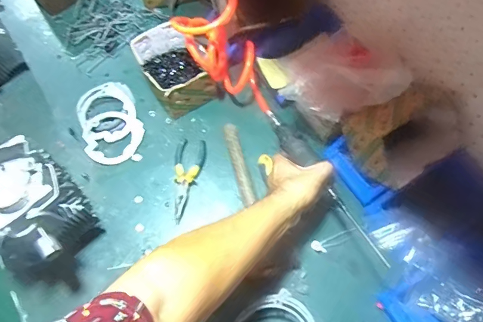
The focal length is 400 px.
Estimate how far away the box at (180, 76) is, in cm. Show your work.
Opposite edges: (145, 31), (198, 108)
Actual size parallel to the image plane ≈ 18.4 cm
Size in pixels = √((198 − 145)² + (108 − 31)²) = 93 px
Distance from the camera = focal length × actual size / size in pixels = 400 × 18.4 / 93 = 79.1 cm
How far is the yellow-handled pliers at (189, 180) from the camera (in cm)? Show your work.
Opposite edges: (203, 140), (175, 222)
Actual size parallel to the image plane ≈ 15.9 cm
Size in pixels = √((203 − 175)² + (222 − 140)²) = 87 px
Distance from the camera = focal length × actual size / size in pixels = 400 × 15.9 / 87 = 73.1 cm
